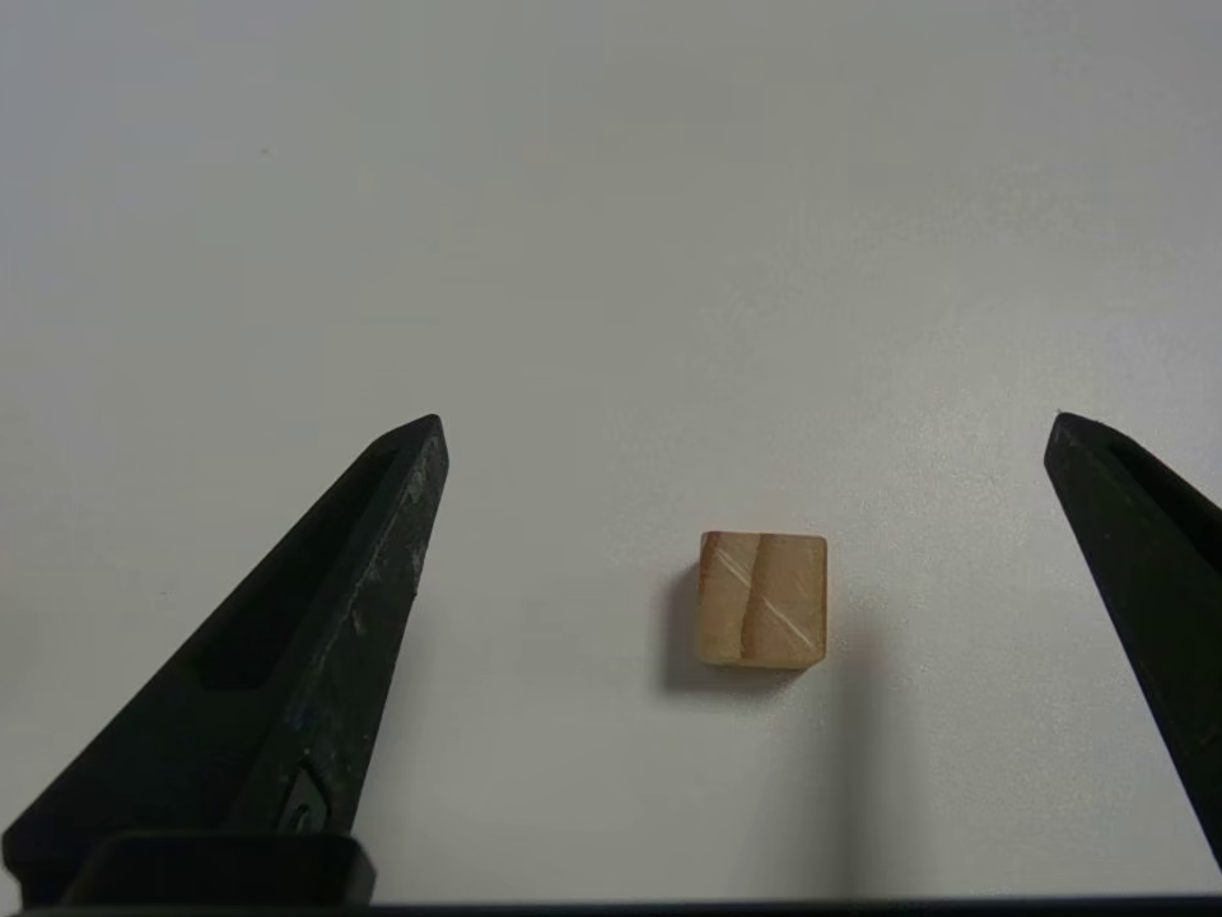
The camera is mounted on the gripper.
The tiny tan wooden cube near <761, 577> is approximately 0.025 metres in width.
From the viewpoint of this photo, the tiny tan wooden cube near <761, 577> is 0.160 metres away.
